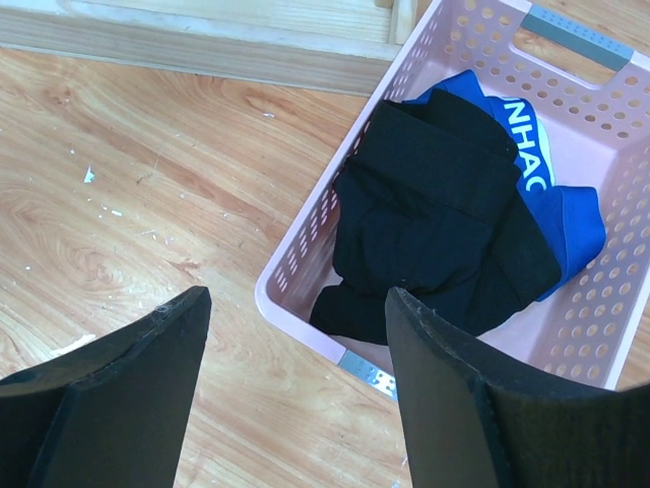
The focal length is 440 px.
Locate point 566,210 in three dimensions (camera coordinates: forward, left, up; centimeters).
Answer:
(32.0, -17.5, 2.4)

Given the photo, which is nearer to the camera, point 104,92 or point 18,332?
point 18,332

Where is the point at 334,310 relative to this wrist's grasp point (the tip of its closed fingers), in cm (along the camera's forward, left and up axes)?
(15.5, -1.6, -2.7)

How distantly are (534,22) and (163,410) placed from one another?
358 millimetres

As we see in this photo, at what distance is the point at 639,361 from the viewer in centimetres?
34.1

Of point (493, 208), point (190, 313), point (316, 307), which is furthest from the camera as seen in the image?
point (316, 307)

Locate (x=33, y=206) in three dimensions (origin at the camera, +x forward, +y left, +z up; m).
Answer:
(0.348, 0.238, 0.030)

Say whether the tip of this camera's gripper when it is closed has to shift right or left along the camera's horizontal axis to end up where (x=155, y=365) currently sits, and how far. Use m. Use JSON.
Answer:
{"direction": "left", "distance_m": 0.029}

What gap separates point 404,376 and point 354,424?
8.61 inches

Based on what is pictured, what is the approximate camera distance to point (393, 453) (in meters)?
0.314

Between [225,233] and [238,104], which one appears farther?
[238,104]

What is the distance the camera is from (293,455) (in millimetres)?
310

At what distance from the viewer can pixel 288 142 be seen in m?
0.375

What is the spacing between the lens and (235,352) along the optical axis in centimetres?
32.7

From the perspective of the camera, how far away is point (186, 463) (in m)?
0.305

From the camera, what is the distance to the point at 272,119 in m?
0.380

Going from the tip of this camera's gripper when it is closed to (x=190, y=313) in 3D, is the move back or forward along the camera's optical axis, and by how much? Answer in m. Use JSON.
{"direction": "back", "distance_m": 0.023}

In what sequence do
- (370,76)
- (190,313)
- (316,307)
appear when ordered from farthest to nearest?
(370,76) → (316,307) → (190,313)

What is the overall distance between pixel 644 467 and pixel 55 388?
7.3 centimetres

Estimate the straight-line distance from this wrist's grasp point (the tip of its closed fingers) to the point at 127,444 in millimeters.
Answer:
74

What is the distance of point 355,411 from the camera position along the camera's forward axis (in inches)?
12.62

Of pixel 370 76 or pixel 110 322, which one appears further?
pixel 370 76

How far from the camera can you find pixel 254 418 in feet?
1.034

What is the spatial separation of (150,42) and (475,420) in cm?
38.5

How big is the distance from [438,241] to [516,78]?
0.203 metres

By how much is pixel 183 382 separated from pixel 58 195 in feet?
0.996

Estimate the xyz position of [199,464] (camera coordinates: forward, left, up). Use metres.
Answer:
(0.305, 0.089, -0.155)
